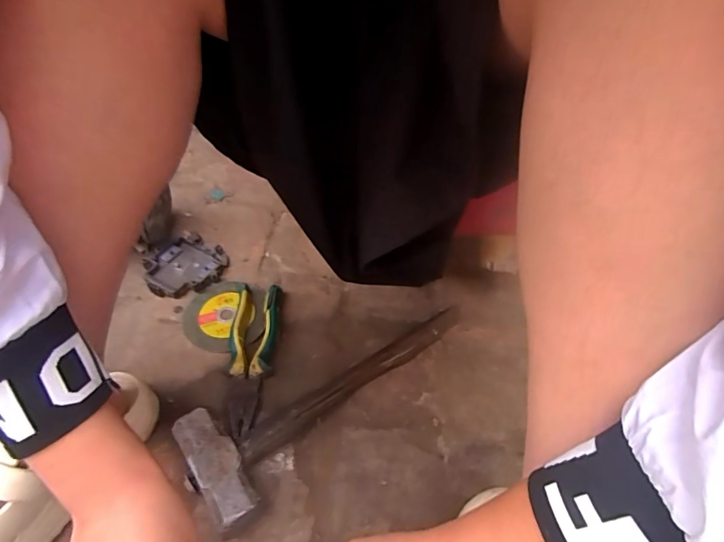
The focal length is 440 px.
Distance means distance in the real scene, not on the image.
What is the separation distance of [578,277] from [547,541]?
0.401 ft

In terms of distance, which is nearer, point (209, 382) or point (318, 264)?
point (209, 382)

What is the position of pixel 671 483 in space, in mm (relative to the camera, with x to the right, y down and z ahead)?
(116, 80, 164)

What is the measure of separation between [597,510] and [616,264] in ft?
0.351

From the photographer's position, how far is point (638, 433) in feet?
0.596

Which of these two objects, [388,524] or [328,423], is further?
[328,423]

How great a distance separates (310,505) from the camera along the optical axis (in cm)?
39.1

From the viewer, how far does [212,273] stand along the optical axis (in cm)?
57.5

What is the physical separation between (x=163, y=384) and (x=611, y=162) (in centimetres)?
46.3

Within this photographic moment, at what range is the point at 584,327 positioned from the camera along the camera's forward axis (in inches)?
8.32

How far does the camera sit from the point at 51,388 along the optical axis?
0.242 m

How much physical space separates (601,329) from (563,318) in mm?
19

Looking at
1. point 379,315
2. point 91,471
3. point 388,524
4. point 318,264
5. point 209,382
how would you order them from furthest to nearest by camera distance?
1. point 318,264
2. point 379,315
3. point 209,382
4. point 388,524
5. point 91,471

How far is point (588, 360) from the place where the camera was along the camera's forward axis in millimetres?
215

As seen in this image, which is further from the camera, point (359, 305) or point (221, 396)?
point (359, 305)

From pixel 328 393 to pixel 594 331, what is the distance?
0.947 ft

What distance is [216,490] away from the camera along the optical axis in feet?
1.186

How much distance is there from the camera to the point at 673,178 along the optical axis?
6.59 inches

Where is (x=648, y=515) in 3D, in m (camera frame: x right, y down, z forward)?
(0.115, 0.098, 0.175)

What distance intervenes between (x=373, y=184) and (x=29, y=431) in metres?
0.257

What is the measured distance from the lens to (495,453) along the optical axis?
42.6 cm

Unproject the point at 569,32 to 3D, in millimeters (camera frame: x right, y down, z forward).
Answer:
(82, -94, 172)

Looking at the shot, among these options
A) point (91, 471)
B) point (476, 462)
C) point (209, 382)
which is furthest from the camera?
point (209, 382)
